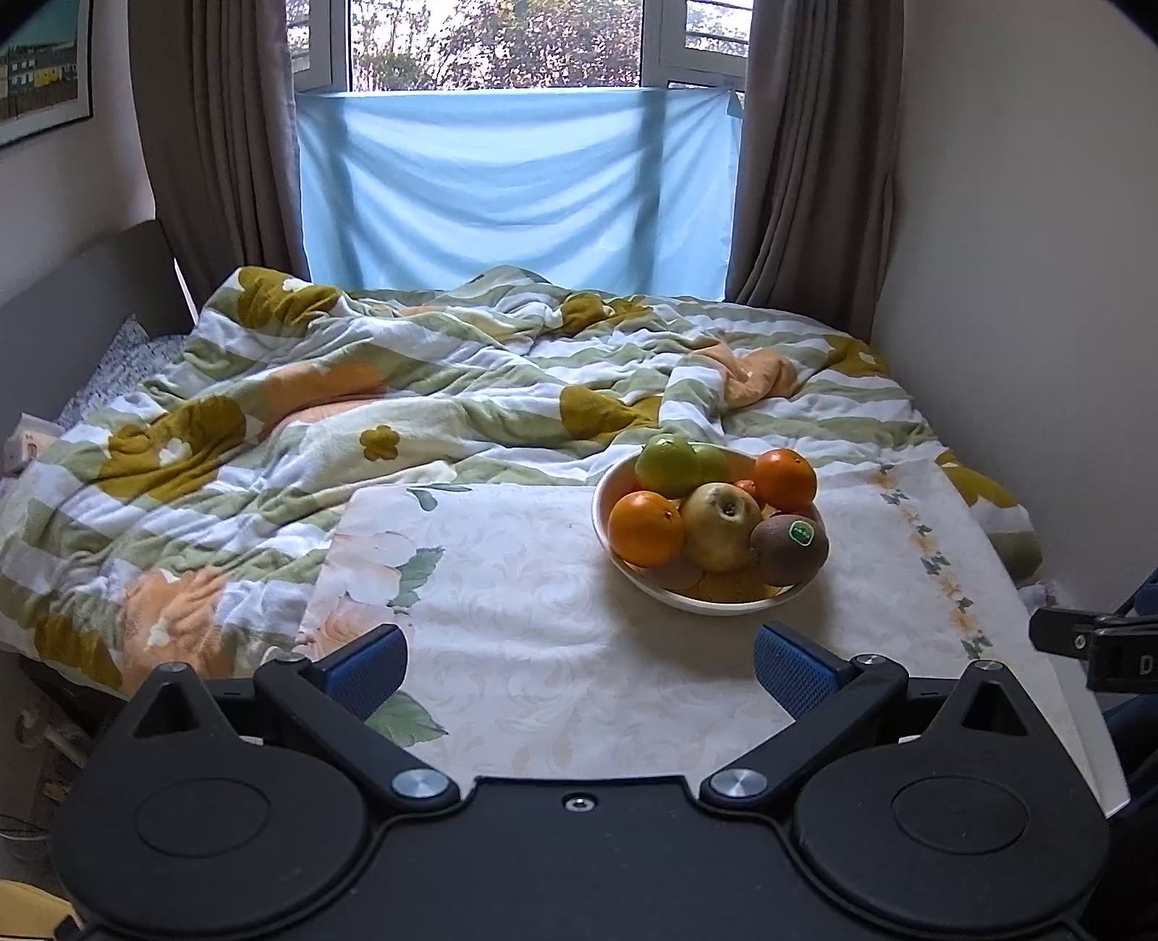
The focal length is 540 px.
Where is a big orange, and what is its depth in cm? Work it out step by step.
Pixel: (645, 524)
Endpoints: (607, 529), (683, 529)
Apparent size = 683 − 607 = 76 px
Actual size ≈ 5.4 cm
Depth = focal length × actual size ÷ apparent size = 540 × 5.4 ÷ 76 = 38.4 cm
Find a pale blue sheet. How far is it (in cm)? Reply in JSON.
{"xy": [585, 187], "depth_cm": 134.4}
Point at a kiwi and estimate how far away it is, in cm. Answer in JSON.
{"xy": [789, 543], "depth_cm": 35.7}
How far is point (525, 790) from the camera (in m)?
0.062
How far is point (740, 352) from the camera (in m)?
1.138
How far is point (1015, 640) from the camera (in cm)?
35.3
